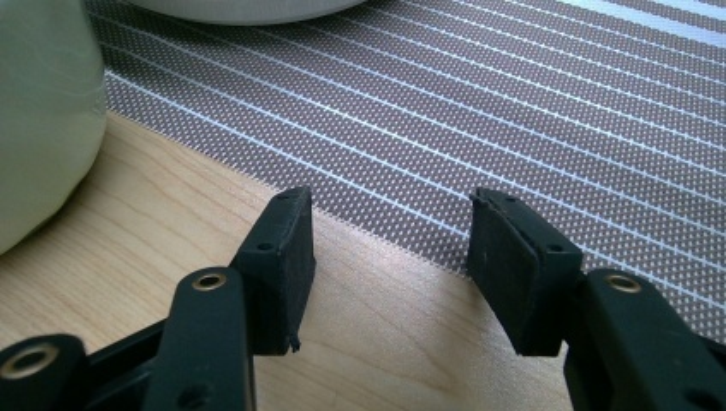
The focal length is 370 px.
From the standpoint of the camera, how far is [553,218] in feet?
0.39

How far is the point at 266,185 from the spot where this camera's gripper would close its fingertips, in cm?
4.3

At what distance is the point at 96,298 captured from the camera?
0.10 m

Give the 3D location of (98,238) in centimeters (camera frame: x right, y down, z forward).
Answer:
(-7.9, 1.0, 11.1)

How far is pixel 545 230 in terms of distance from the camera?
74 millimetres

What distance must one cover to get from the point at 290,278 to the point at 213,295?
15 millimetres

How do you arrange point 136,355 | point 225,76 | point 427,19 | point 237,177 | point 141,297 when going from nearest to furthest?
1. point 136,355
2. point 141,297
3. point 237,177
4. point 225,76
5. point 427,19

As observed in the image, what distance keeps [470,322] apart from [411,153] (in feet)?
0.19

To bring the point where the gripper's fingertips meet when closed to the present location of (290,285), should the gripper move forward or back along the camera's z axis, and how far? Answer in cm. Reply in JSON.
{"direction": "back", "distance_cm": 4.1}

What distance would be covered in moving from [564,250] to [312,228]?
2.75 inches

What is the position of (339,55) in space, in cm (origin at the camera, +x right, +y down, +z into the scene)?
(-0.9, -6.2, 15.3)

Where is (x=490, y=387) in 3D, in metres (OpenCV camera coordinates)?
(0.032, 0.046, 0.093)

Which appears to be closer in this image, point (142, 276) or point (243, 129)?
point (142, 276)

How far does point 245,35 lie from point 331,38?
3.7 centimetres

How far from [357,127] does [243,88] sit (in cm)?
4.8

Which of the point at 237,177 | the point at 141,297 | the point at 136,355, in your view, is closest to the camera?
the point at 136,355

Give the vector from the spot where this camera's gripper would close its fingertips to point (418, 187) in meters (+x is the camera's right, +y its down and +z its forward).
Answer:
(0.010, -0.012, 0.010)

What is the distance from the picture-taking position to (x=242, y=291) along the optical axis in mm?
63

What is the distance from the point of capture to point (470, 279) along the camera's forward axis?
0.351 ft

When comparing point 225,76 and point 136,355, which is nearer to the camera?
point 136,355

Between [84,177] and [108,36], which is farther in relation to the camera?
[108,36]

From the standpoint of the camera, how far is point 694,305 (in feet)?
0.34

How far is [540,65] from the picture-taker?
15.3cm

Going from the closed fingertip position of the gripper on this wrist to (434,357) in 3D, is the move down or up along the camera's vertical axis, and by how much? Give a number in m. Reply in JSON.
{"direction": "down", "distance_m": 0.033}

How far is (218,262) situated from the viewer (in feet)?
0.35

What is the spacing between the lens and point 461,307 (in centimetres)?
10.3

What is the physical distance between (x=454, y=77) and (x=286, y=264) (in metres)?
0.11
